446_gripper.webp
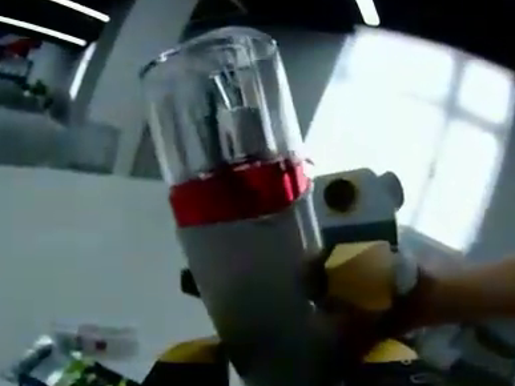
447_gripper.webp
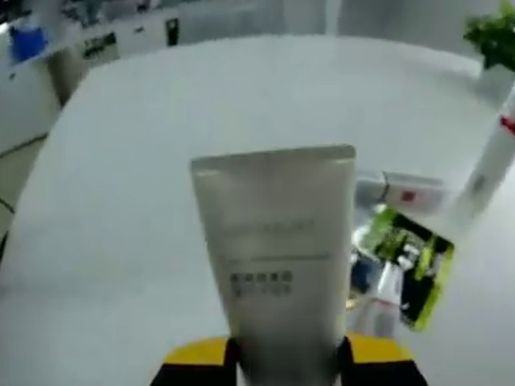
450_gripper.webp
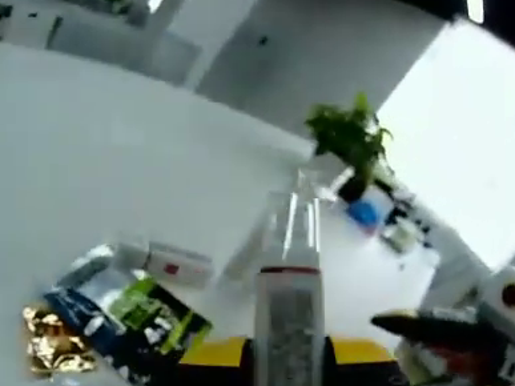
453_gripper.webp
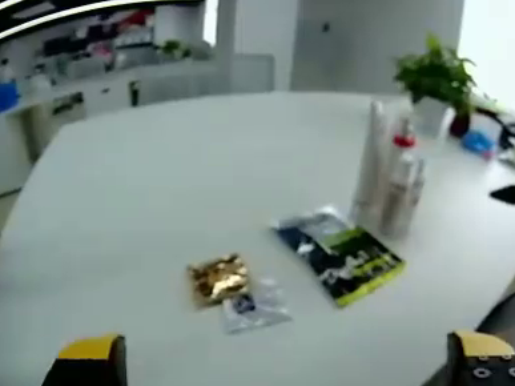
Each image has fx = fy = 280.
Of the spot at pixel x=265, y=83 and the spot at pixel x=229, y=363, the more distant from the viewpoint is the spot at pixel x=265, y=83.
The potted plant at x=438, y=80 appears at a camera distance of 81.2 cm.
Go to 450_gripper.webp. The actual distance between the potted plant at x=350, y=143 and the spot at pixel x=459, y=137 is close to 155.9 cm.
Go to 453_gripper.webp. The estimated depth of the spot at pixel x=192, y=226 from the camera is 38.4 cm.
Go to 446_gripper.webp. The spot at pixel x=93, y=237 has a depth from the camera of 58.6 cm.
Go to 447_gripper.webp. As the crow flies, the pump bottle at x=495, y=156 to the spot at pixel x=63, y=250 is 52.6 cm.
